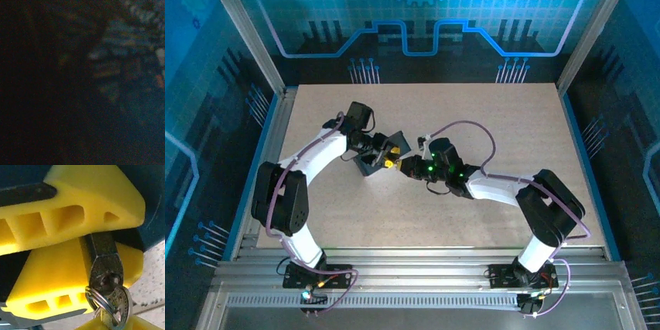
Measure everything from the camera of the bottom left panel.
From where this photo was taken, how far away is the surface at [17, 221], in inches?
It's roughly 2.9 inches from the lens.

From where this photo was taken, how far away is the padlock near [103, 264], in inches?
It's roughly 3.3 inches from the lens.

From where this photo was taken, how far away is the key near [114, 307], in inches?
It's roughly 3.2 inches from the lens.

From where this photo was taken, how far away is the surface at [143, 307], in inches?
It's roughly 10.4 inches from the lens.

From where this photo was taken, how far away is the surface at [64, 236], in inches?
It's roughly 3.2 inches from the lens.

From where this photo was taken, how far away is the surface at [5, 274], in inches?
It's roughly 4.1 inches from the lens.

